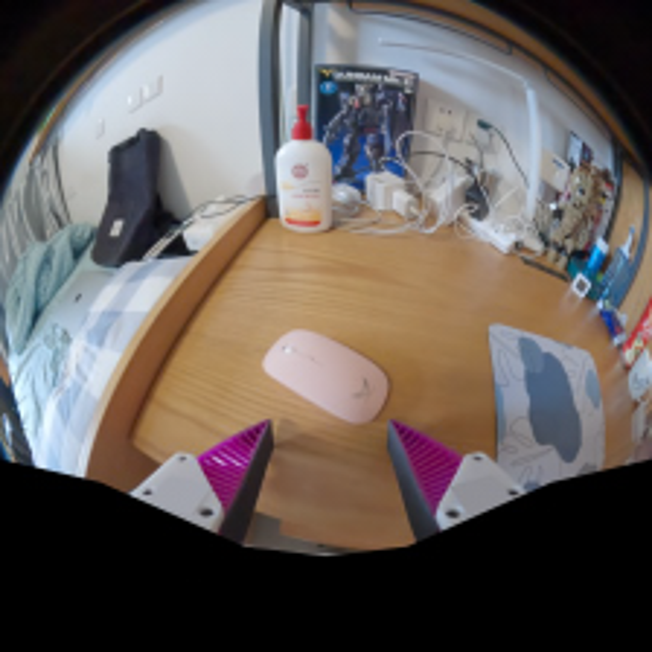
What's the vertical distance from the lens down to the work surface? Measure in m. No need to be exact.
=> The camera is at 0.22 metres.
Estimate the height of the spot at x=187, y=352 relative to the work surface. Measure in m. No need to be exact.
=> It's 0.00 metres up.
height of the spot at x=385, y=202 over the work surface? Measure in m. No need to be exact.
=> Its height is 0.02 metres.
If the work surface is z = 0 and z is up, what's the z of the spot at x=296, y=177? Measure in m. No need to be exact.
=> Its height is 0.10 metres.
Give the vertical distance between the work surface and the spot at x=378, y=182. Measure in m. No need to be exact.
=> It's 0.06 metres up.
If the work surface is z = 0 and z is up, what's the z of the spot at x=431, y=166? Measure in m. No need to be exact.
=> Its height is 0.08 metres.
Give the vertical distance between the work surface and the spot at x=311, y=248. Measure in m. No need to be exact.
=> Its height is 0.00 metres.
